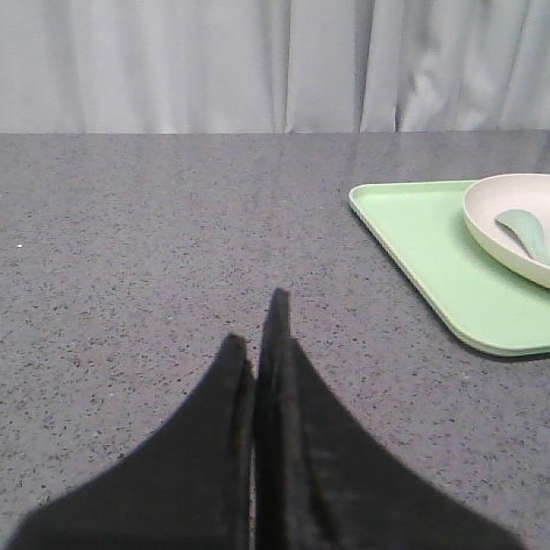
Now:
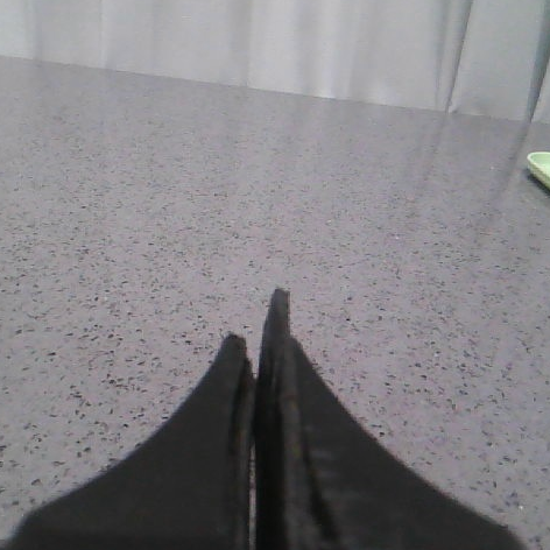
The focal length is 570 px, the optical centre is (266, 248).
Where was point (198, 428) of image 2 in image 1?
on the gripper
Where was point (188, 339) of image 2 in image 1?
hidden
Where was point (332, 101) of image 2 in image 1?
[174, 137]
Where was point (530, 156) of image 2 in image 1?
[352, 193]
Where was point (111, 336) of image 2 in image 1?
out of view
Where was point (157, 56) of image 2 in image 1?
out of view
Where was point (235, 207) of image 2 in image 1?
[74, 321]
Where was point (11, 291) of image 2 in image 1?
out of view
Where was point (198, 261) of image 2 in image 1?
[37, 408]
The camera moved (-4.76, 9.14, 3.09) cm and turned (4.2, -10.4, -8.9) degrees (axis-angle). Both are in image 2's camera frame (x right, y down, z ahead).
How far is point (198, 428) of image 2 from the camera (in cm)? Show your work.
Match in image 1: it moves with the camera, so can't triangulate
Estimated depth ≈ 8.2 cm
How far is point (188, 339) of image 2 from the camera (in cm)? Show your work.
Match in image 1: hidden, so can't triangulate
Estimated depth ≈ 24.6 cm
